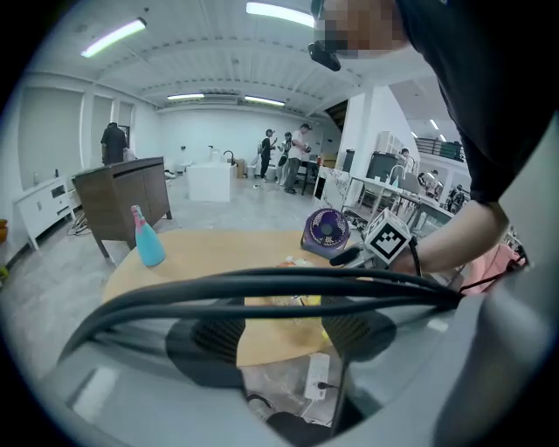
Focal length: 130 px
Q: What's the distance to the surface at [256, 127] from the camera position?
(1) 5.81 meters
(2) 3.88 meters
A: 2
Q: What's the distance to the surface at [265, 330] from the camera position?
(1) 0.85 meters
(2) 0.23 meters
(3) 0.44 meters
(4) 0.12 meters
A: 2
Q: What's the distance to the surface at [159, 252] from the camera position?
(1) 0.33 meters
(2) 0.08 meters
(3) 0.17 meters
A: 1
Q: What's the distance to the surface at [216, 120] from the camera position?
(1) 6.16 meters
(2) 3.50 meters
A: 2
